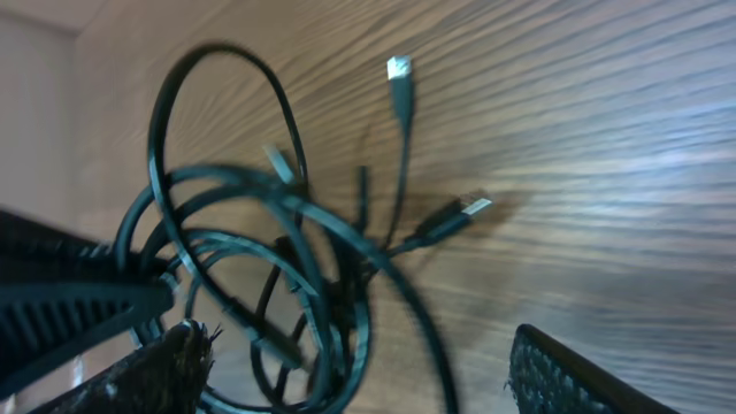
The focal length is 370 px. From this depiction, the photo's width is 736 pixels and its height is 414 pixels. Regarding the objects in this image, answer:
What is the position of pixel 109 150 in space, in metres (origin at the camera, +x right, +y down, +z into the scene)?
(-0.453, -0.098, 0.658)

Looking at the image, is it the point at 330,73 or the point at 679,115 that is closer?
the point at 679,115

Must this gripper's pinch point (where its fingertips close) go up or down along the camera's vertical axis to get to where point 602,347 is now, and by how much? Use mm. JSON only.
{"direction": "down", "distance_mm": 35}

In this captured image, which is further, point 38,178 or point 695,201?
point 38,178

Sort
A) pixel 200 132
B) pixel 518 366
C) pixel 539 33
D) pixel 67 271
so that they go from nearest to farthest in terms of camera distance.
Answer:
pixel 518 366 → pixel 67 271 → pixel 539 33 → pixel 200 132

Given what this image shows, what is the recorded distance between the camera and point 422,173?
9.72 inches

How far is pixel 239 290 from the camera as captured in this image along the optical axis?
38.7cm

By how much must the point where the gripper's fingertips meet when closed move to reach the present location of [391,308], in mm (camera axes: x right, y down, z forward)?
(19, 38, 169)

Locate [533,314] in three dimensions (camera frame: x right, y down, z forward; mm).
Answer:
(92, 60, 203)

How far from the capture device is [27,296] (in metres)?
0.125

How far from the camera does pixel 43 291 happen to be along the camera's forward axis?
127mm

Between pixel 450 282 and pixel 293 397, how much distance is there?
6.62 inches

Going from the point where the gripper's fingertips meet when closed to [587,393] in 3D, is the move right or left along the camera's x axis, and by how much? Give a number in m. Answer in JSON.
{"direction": "right", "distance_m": 0.037}

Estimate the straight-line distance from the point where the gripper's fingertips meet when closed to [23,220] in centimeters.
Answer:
14.3

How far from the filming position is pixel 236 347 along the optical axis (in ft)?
1.289

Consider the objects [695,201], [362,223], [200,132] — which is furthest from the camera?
[200,132]

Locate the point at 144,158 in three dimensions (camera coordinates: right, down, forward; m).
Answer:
(-0.330, -0.071, 0.555)

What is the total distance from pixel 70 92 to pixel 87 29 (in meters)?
0.155

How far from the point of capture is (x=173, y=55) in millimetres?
490

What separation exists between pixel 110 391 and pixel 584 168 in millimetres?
204

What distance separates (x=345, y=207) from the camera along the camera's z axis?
0.292 meters

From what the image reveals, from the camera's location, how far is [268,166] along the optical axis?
355mm

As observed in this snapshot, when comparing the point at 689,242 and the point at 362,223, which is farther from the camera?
the point at 362,223

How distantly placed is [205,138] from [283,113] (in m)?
0.149

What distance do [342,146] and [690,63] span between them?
208 millimetres

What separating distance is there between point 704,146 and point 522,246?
0.089 m

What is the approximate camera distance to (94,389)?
0.061 metres
